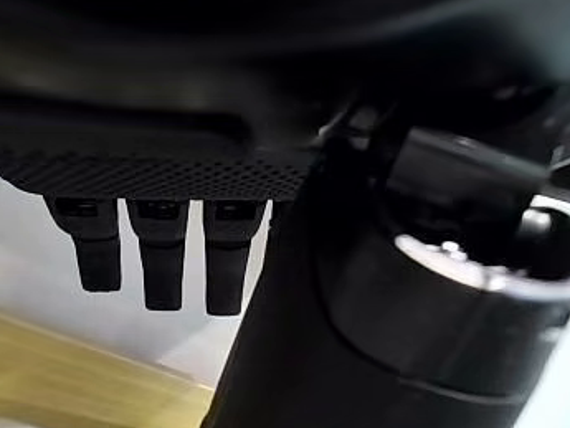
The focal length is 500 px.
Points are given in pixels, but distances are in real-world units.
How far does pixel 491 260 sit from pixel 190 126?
1.49 inches

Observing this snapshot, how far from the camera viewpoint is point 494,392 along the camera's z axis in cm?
6.3

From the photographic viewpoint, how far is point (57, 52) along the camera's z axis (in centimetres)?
5.0

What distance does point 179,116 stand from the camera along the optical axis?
5.9cm

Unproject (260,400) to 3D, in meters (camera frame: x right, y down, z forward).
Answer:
(-0.003, 0.026, 0.068)

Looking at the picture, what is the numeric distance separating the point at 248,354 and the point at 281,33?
4.2cm

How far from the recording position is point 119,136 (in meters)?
0.06

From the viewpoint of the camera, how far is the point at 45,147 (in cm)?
6.2

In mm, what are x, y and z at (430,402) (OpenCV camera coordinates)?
(18, 23, 62)

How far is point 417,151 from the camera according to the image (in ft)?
0.19

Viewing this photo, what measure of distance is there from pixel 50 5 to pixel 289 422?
56 mm

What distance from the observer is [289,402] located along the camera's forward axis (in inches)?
2.58

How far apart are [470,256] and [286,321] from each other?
0.02m

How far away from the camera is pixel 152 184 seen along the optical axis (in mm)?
81

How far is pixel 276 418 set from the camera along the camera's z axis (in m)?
0.07

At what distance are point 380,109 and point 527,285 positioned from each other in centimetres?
2.5

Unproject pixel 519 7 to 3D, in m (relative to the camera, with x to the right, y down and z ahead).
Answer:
(0.021, -0.018, 0.052)
